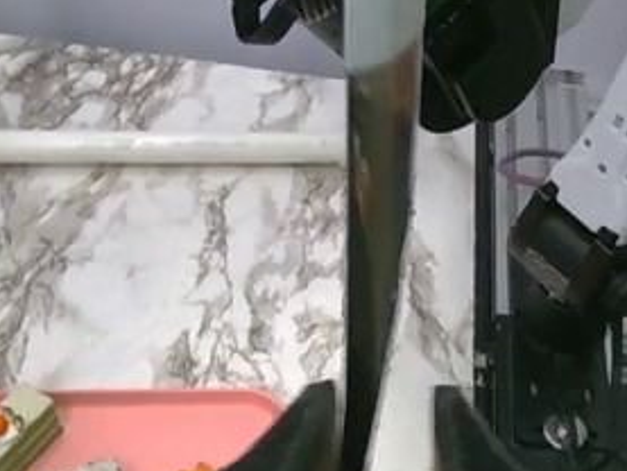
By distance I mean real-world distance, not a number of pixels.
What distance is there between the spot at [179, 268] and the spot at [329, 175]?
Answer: 15.3 cm
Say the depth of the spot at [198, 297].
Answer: 66.4 cm
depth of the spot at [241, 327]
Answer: 64.9 cm
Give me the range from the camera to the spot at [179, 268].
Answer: 68.1 cm
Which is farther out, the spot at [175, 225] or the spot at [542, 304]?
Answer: the spot at [175, 225]
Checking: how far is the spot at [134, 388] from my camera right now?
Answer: 61.2 cm
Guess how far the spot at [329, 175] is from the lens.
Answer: 75.3 cm
